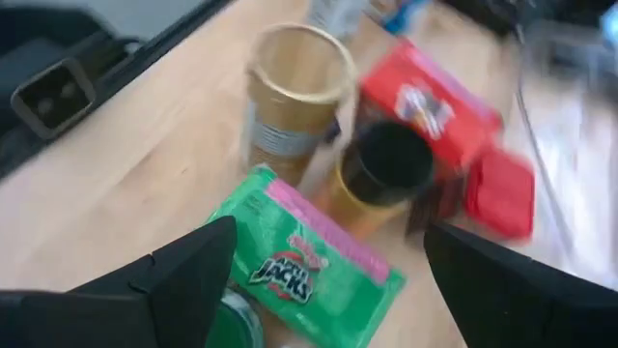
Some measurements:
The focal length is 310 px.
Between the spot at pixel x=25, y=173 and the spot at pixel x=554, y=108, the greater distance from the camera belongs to the spot at pixel x=554, y=108.
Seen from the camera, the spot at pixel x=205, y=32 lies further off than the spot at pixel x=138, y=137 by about 64 millimetres.
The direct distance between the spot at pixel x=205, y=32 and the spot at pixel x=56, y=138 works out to 162 millimetres.
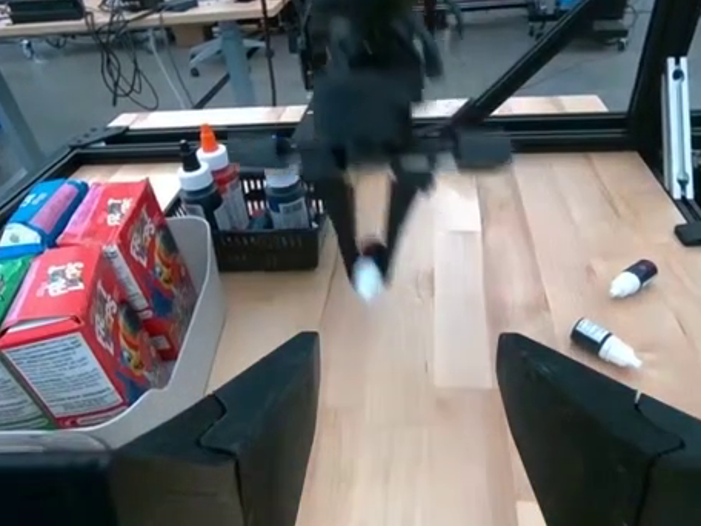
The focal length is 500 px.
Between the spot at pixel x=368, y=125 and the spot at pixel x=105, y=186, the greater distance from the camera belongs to the spot at pixel x=105, y=186.
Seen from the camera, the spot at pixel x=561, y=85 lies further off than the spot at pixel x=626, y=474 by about 2961 millimetres.
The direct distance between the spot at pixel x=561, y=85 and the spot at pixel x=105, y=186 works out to 3217 millimetres.
